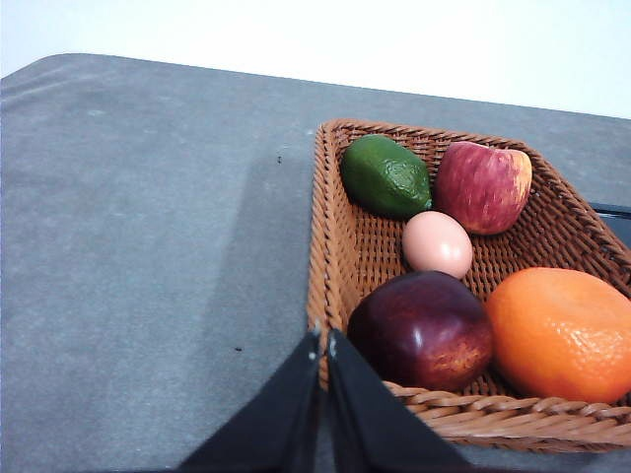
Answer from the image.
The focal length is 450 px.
[request] what is distance of the basket at [335, 247] to the camera
[reply] Around 24.9 cm.
[request] From the camera, how far is the orange at [562, 334]?
[reply] It's 20.9 cm away.
[request] What's the extra depth of the egg at [437, 243] beyond the dark plum at [422, 330]?
[reply] About 9.1 cm further away.
[request] Work out whether the apple at [482, 184] or pixel [11, 328] is the more distant one.
[reply] I think the apple at [482, 184].
